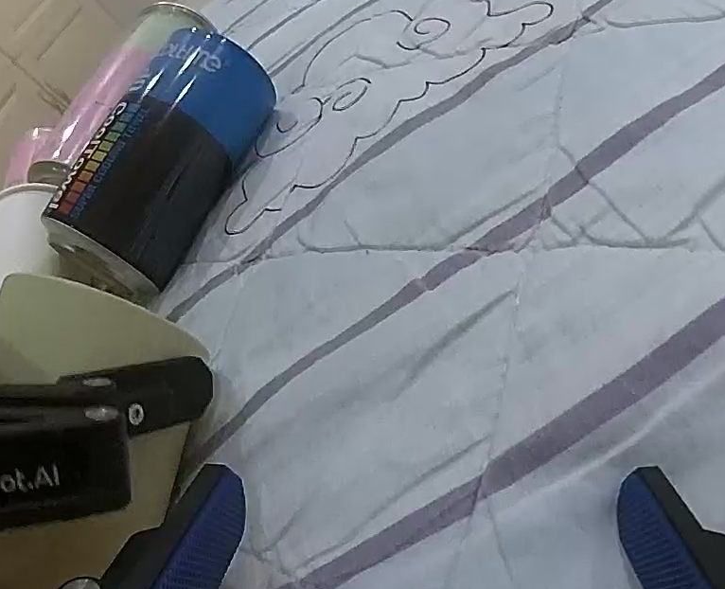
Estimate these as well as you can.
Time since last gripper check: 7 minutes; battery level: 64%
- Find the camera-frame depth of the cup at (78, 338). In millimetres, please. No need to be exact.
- ~150 millimetres.
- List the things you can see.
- I can see a blue and black cylindrical container, a pink cylindrical container, a white cup-like object, a beige-green object and a striped quilted fabric.
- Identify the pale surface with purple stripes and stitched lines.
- It is a quilted fabric cover, like a bedspread.
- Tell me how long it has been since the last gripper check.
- It has been 7 minutes since the last gripper check.
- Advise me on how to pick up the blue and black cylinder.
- Grip it gently around its sides.
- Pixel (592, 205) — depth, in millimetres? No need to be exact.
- ~144 millimetres.
